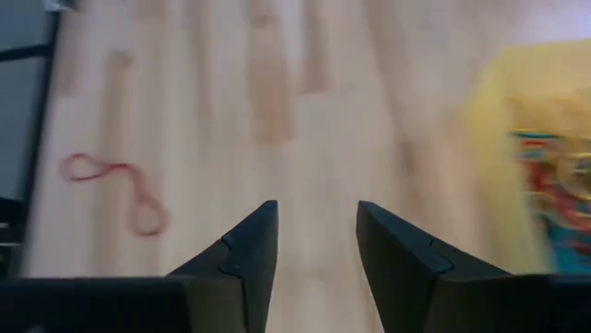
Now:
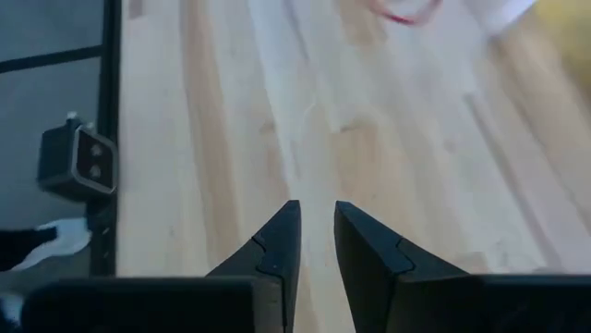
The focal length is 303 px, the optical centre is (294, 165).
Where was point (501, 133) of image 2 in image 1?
hidden
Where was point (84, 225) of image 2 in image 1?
out of view
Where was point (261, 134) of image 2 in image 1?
[147, 239]
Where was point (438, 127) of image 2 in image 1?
[314, 252]
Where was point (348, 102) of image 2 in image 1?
[233, 212]
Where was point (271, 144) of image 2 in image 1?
[153, 251]
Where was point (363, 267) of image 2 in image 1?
on the gripper
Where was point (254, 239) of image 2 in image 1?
on the gripper
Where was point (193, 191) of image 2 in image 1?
hidden
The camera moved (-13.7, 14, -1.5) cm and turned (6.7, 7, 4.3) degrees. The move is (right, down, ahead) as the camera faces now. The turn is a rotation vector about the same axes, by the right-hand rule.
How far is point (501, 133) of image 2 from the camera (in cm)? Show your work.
Same point in image 1: hidden, so can't triangulate
Depth by eye ≈ 26.6 cm
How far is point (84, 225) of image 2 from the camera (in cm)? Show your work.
Same point in image 1: out of view, so can't triangulate
Depth by eye ≈ 23.7 cm
